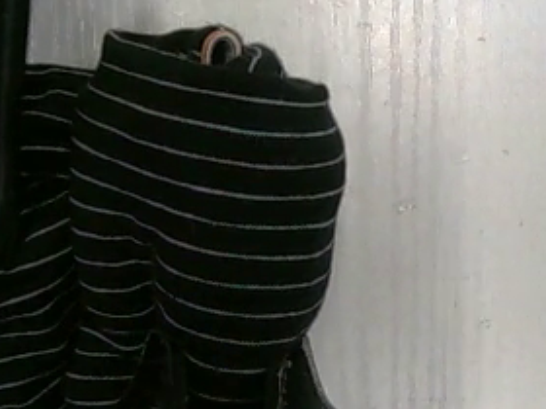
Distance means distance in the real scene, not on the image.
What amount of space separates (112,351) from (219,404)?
0.086ft

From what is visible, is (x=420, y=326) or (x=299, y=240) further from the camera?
(x=420, y=326)

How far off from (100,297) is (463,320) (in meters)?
0.079

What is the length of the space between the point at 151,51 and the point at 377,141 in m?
0.053

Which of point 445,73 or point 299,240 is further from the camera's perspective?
point 445,73

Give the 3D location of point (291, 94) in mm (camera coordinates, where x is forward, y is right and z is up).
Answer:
(133, 3, 19)

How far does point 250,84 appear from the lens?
132 millimetres

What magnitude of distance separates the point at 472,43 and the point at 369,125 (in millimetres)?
29

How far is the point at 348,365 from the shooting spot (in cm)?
16.6

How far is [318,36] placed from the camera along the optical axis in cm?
15.8

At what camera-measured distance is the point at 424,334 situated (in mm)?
167

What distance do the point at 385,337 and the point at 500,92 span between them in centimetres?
5.9

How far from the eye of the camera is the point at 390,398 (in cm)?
16.7

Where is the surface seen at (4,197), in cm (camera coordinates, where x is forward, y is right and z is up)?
(12.0, -4.2, 0.1)

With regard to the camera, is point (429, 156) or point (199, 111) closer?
point (199, 111)

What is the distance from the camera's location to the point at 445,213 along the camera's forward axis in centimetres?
16.5

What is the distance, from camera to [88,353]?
0.146 m

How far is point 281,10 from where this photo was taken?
157mm

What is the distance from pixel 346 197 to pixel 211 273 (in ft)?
0.137

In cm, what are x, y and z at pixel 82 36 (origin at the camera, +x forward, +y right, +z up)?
(15.3, -3.8, 3.4)

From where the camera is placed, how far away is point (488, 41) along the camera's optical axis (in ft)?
0.535
